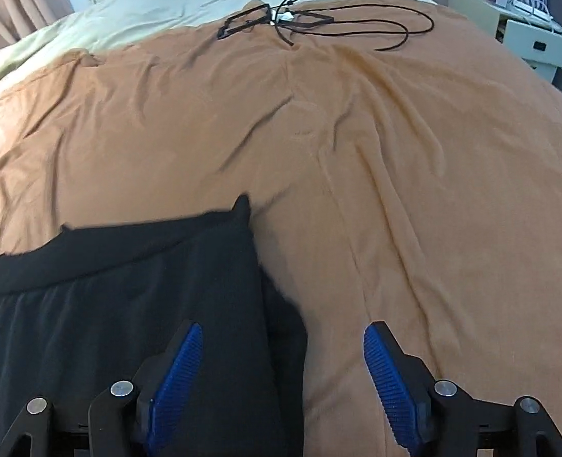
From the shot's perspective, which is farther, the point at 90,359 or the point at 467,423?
the point at 90,359

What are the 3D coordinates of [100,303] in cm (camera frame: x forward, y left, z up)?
(22.0, 13.8, -5.5)

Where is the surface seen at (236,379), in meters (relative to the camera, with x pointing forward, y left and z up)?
(0.179, 0.026, -0.089)

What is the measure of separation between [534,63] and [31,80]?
5.197ft

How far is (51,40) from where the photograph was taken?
74.1 centimetres

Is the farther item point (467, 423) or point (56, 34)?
point (56, 34)

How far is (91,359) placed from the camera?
0.187 m

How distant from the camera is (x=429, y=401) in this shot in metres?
0.064

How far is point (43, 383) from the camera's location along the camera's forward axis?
0.583 ft

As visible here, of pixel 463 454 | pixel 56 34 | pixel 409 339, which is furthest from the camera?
pixel 56 34

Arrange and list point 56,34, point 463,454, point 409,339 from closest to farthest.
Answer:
1. point 463,454
2. point 409,339
3. point 56,34

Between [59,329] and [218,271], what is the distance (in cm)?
13.8

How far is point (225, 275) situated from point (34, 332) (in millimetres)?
173

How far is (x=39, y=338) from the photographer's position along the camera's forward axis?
20.0 centimetres

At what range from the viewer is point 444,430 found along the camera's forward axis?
55mm

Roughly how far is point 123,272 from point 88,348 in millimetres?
67

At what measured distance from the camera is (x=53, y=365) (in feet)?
0.606

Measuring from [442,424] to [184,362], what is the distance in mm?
69

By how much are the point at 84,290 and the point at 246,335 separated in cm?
14.2

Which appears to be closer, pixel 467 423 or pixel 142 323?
pixel 467 423

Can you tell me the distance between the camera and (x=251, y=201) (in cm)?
29.2

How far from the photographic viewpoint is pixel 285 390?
18.5 centimetres

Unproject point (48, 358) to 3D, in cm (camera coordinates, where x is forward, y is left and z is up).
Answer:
(18.8, 17.7, -9.5)
